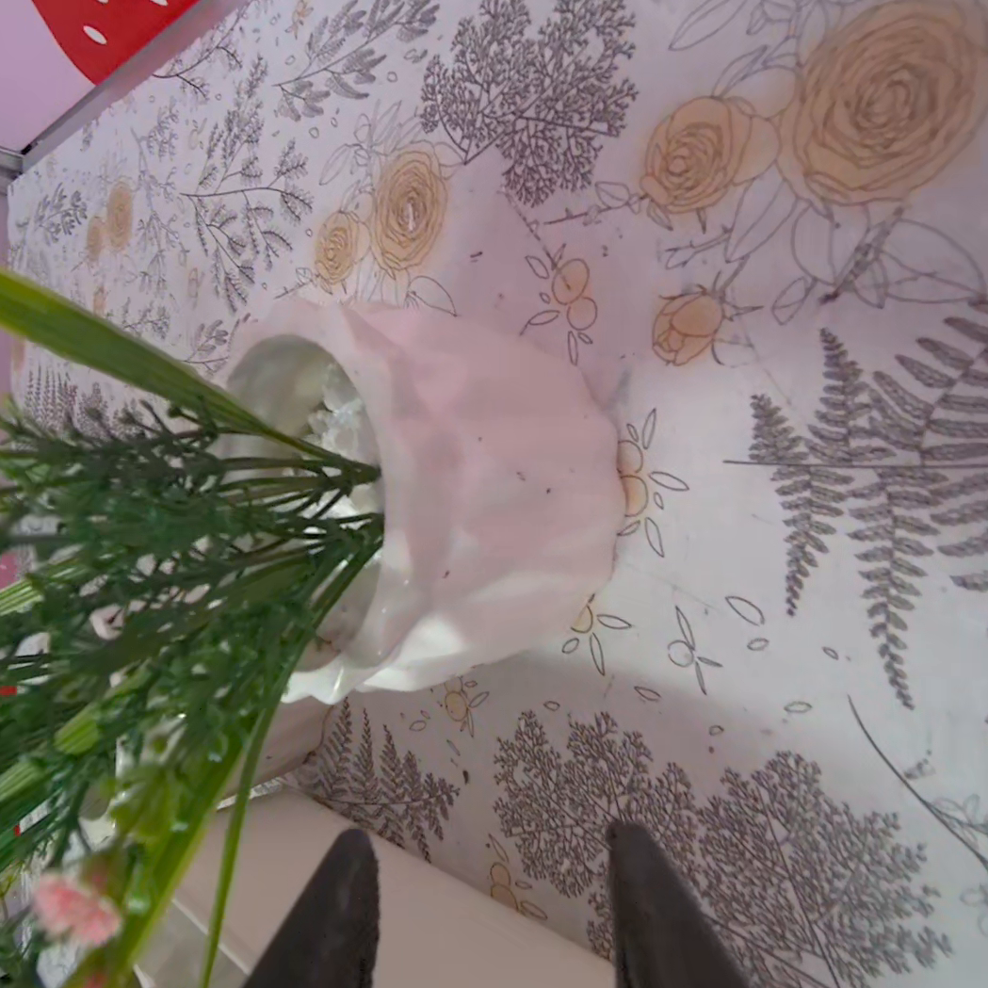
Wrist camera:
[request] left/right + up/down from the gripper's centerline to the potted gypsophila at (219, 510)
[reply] left: 52 millimeters, up: 34 millimeters
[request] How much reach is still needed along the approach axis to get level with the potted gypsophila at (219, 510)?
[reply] approximately 45 millimeters
